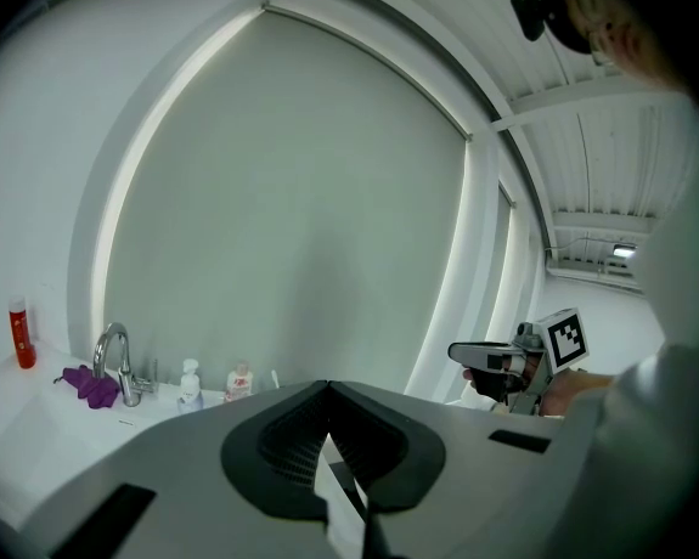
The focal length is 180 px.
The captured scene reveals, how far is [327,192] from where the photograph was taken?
0.648m

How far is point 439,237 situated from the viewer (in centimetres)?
98.6

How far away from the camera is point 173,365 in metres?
0.431

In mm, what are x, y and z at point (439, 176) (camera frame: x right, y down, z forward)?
(523, -592, 948)

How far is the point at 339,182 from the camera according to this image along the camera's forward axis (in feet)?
2.188

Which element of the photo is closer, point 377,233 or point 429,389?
point 377,233

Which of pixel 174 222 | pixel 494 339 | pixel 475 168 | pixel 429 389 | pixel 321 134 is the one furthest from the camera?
pixel 494 339

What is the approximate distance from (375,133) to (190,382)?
1.120 meters

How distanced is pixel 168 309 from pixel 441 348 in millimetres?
1267

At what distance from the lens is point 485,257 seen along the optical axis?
974mm

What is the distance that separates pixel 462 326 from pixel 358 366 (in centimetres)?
61.7

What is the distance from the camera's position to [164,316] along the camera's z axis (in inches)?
16.42

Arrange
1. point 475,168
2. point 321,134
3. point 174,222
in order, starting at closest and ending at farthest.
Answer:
point 174,222 → point 321,134 → point 475,168

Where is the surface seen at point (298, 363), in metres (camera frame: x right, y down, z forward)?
(-0.199, 0.336, 0.665)

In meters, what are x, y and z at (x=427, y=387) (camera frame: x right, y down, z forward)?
(0.468, 0.623, 0.946)

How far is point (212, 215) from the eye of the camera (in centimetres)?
47.1

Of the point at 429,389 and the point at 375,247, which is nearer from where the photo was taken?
the point at 375,247

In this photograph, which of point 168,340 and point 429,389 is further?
point 429,389

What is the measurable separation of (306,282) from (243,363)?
13.84 inches

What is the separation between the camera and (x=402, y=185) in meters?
0.820

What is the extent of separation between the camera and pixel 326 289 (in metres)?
0.689

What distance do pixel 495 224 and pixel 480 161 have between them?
1.434 feet

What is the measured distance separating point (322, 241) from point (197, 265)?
43.2 centimetres
